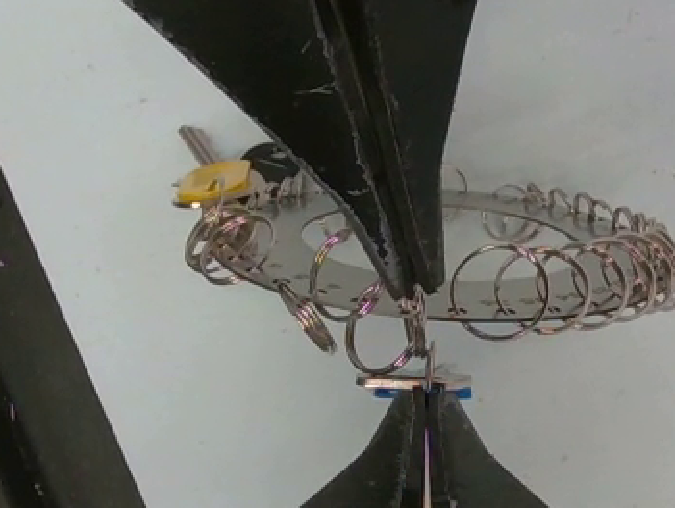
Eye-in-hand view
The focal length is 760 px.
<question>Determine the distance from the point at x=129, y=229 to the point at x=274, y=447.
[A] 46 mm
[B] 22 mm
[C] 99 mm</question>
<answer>C</answer>
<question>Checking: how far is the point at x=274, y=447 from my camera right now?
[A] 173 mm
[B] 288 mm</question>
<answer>B</answer>
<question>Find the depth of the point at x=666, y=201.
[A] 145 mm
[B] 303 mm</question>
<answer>B</answer>
